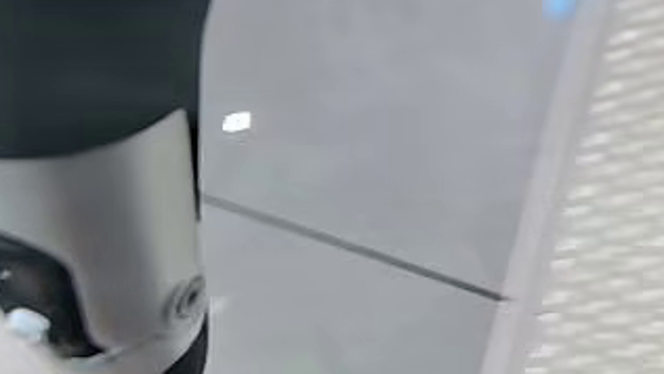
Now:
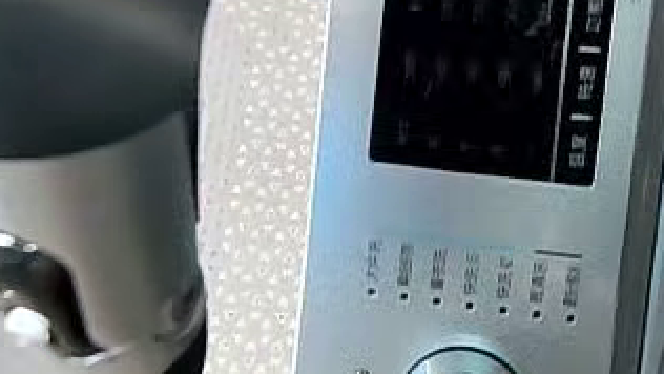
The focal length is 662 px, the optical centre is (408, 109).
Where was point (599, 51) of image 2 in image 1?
out of view
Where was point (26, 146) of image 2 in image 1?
on the gripper
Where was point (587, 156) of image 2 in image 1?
out of view
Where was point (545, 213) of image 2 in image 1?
out of view
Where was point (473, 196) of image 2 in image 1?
out of view
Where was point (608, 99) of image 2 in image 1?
out of view
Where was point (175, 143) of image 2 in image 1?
on the gripper
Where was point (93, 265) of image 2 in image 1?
on the gripper
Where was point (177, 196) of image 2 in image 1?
on the gripper
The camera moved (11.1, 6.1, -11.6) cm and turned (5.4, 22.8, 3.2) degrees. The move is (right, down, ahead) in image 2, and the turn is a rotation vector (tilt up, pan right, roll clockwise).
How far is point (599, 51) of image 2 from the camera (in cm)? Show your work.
In image 1: out of view, so can't triangulate
Depth by eye ≈ 27.3 cm
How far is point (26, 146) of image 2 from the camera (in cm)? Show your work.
In image 1: it moves with the camera, so can't triangulate
Depth by eye ≈ 6.1 cm
